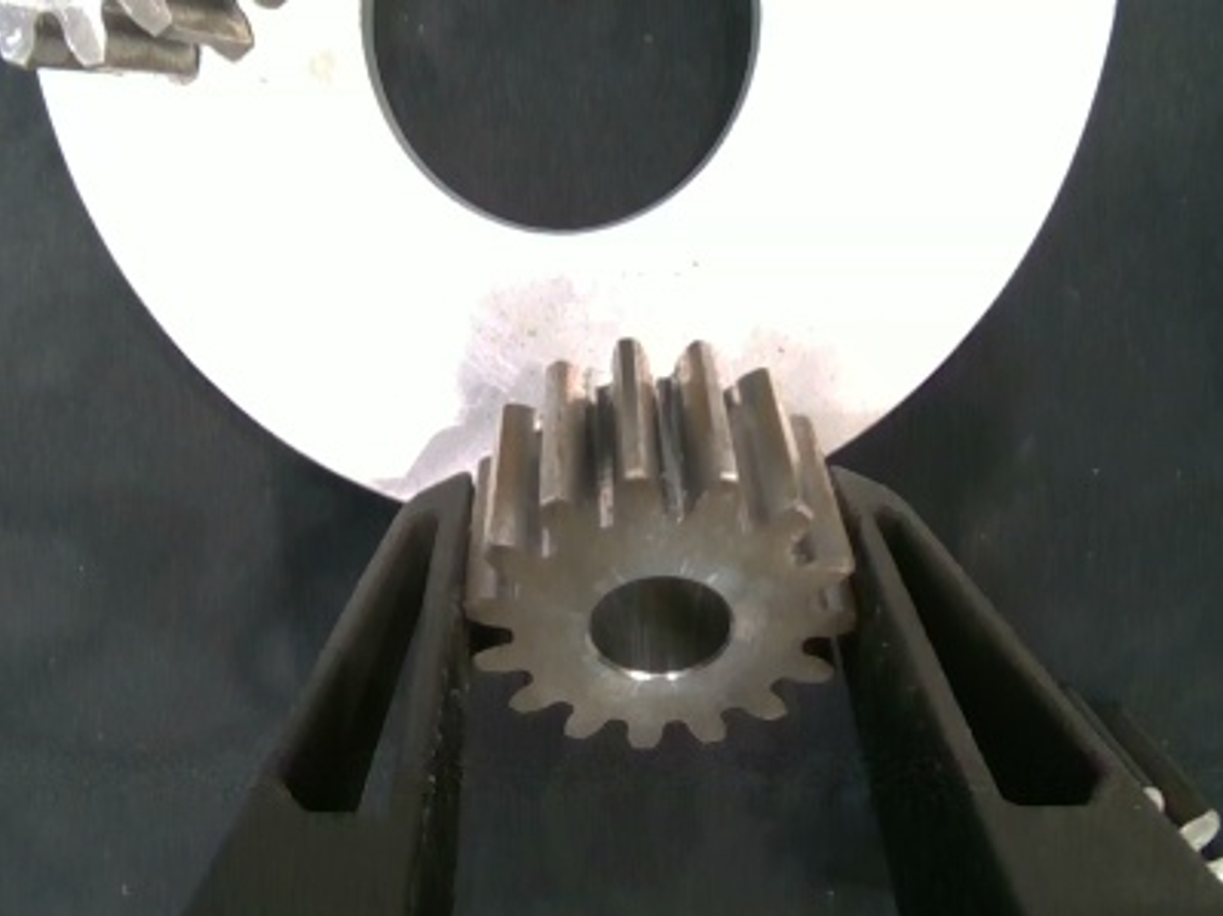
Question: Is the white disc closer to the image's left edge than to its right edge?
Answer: yes

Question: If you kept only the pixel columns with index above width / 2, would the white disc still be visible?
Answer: no

